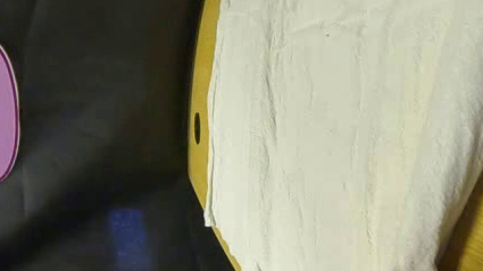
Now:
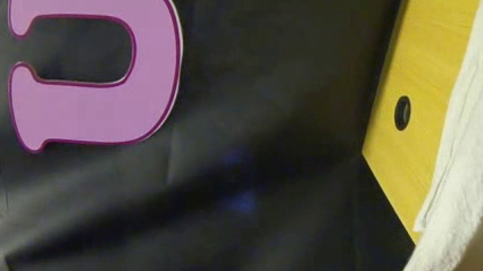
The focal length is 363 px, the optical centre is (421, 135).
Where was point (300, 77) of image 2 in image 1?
[113, 108]
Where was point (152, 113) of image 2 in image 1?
[6, 155]
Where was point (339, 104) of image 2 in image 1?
[151, 129]
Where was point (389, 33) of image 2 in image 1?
[183, 57]
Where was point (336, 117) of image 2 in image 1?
[152, 141]
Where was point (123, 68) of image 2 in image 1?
out of view
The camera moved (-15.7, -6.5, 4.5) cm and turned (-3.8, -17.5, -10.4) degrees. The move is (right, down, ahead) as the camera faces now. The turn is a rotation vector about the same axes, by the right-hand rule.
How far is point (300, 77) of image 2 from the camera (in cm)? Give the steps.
Match in image 1: (113, 108)
Lens distortion: too large to triangulate
Estimated depth ≈ 53.3 cm
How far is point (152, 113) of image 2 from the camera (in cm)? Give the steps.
Match in image 1: (6, 155)
Lens distortion: too large to triangulate
Estimated depth ≈ 41.3 cm
